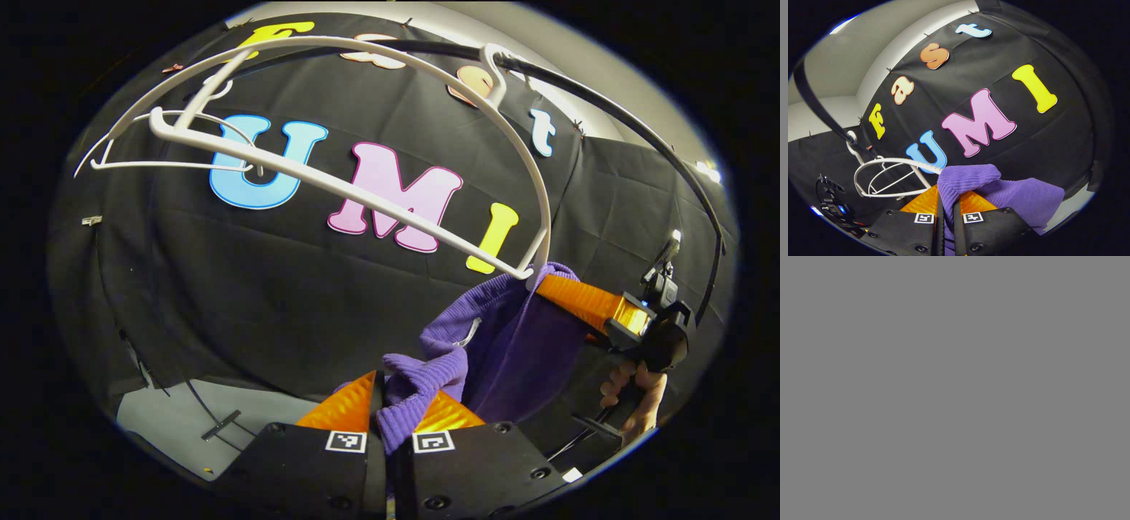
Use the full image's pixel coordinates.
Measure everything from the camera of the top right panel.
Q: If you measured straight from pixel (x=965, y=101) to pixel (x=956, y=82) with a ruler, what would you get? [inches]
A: 5.2in.
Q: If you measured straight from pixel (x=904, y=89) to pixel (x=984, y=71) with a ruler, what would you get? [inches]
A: 21.4in.
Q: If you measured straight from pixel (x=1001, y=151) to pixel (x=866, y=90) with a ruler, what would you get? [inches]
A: 83.9in.
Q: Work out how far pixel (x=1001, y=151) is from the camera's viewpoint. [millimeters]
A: 505mm.
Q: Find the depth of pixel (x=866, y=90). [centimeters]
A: 134.7cm.
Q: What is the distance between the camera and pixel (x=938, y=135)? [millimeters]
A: 623mm.
